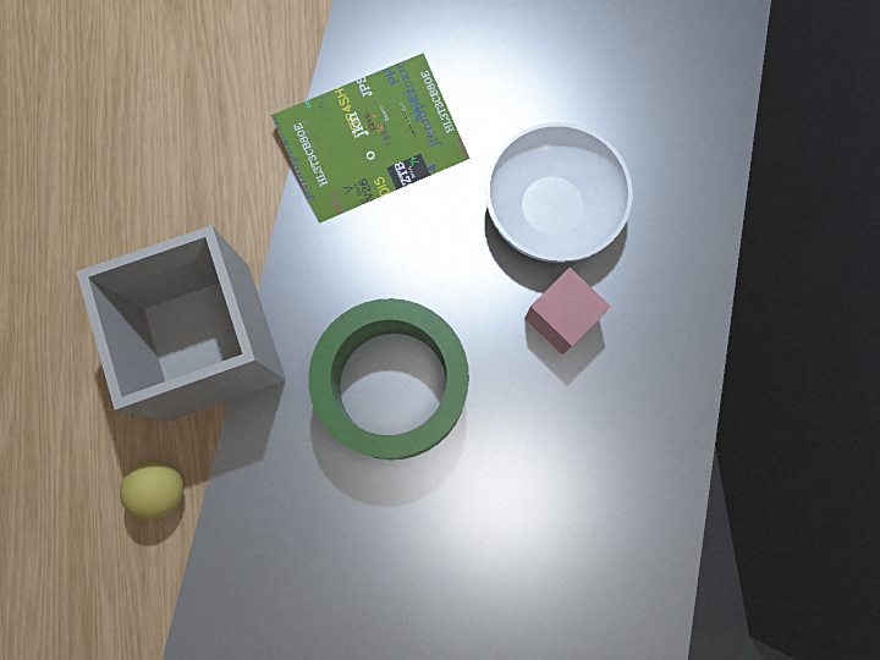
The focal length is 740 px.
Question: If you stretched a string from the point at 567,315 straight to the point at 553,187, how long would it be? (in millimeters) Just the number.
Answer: 113

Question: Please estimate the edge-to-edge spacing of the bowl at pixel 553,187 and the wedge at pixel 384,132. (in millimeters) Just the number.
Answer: 30

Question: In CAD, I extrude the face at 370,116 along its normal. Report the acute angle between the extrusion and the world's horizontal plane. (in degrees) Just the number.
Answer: 79

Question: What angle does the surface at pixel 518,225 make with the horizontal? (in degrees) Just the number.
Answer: 30

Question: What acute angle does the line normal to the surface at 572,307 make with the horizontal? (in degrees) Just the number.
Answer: 90

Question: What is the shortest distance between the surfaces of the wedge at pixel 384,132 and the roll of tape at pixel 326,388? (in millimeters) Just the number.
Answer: 82

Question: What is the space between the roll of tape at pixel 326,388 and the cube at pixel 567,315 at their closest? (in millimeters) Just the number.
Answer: 54

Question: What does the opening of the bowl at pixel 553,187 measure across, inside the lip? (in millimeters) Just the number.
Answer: 98

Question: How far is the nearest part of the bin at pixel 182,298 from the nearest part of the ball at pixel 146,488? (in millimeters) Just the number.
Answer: 27

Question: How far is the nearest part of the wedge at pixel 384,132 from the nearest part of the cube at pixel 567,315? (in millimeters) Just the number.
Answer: 117

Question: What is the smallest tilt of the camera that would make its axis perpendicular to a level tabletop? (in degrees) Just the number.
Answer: 12

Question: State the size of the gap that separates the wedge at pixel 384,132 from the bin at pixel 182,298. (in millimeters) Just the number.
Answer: 61

